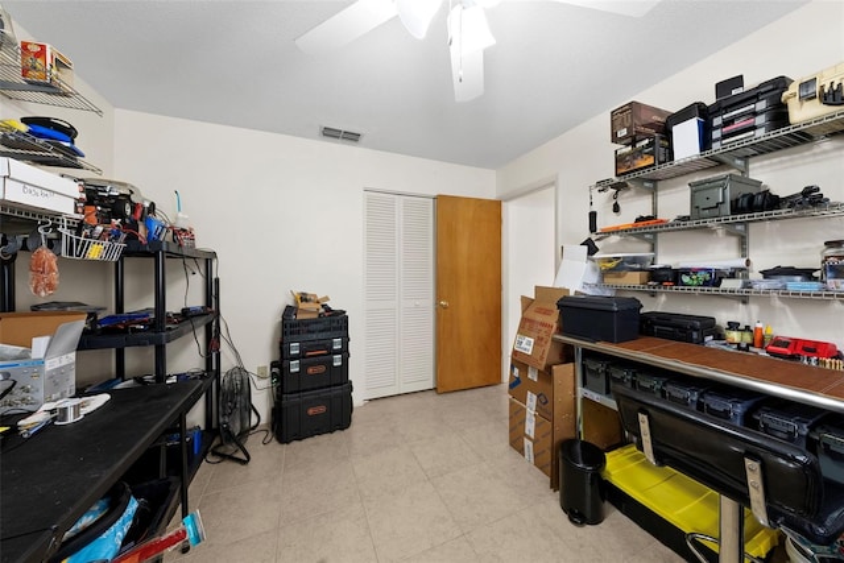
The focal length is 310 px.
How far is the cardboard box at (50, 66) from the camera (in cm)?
107.2
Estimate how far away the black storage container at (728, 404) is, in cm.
128.3
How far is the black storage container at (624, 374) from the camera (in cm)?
165.3
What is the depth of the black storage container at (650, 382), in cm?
154.1
